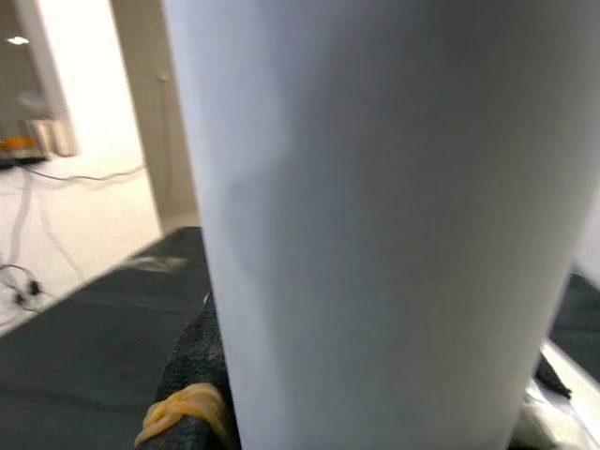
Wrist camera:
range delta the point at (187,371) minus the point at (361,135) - 25 millimeters
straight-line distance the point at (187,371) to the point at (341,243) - 40 millimeters
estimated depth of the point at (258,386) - 61 millimeters
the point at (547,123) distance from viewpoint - 42 millimeters
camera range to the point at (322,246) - 48 millimeters
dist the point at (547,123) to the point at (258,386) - 55 millimeters
